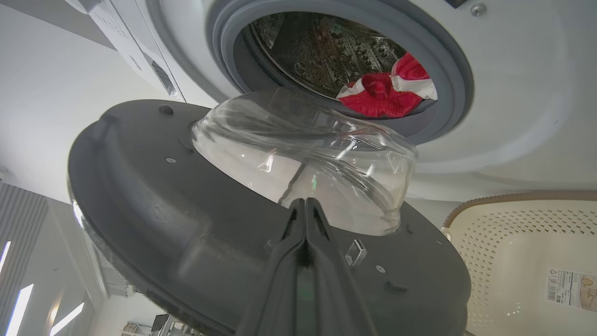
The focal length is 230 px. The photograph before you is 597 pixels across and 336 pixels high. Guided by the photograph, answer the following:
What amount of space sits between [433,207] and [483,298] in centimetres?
27.8

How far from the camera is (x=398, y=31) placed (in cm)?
16.4

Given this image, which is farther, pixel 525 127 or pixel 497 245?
pixel 497 245

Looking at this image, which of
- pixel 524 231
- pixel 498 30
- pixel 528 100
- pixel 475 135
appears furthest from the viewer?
pixel 524 231

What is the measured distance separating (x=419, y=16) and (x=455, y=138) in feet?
0.649

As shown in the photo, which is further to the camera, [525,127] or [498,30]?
[525,127]

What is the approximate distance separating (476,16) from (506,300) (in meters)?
0.521

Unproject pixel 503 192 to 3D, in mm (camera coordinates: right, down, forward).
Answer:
(346, 40, 373)

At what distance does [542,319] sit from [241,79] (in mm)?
624

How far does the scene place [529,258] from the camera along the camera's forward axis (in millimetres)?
407

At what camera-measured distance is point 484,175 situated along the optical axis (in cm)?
34.9

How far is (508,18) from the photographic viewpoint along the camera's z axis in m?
0.127

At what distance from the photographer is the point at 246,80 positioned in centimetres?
33.8

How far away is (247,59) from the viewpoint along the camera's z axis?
1.081 feet

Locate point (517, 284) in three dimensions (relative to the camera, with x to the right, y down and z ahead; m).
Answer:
(0.415, 0.219, 0.409)

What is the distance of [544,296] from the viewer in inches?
14.47

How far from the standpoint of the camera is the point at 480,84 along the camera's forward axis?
7.33 inches
